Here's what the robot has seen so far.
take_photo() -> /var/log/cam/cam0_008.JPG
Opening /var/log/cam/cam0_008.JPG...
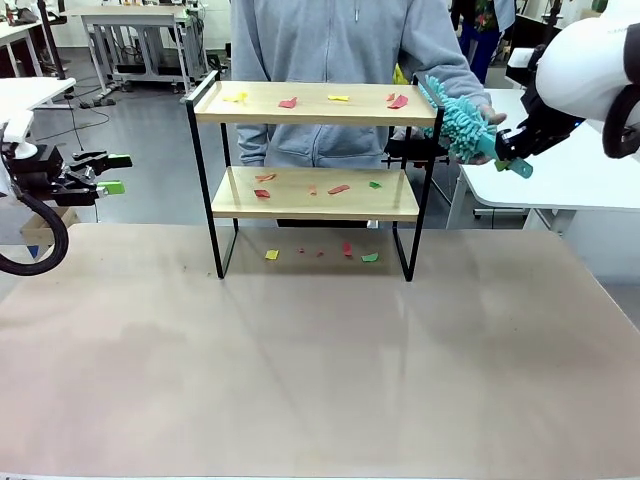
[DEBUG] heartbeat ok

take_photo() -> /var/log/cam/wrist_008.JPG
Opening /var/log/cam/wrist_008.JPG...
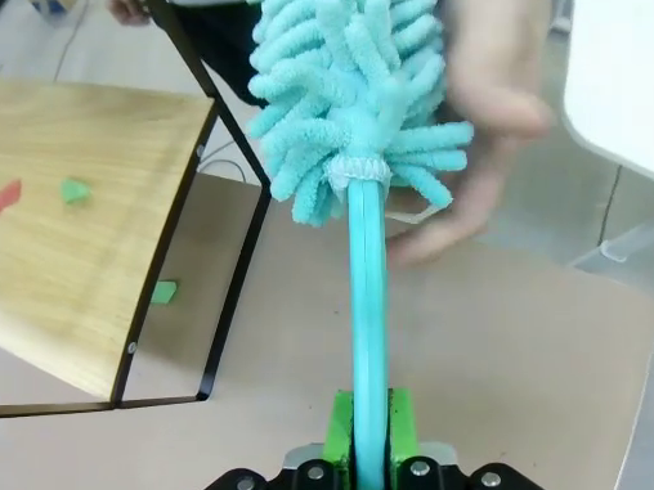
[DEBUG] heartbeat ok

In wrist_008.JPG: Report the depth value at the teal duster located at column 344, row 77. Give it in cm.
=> about 12.7 cm
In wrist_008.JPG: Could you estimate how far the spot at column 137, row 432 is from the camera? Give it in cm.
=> about 39.3 cm
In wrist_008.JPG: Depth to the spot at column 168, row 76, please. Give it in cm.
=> about 154.7 cm
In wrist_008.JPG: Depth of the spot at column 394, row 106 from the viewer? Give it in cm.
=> about 12.4 cm
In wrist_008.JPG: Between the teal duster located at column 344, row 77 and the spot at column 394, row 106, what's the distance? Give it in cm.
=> about 1.7 cm
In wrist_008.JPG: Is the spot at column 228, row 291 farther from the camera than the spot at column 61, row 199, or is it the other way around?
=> the spot at column 228, row 291
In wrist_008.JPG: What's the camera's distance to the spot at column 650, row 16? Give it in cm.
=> about 47.2 cm
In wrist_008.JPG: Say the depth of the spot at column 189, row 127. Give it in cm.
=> about 28.2 cm
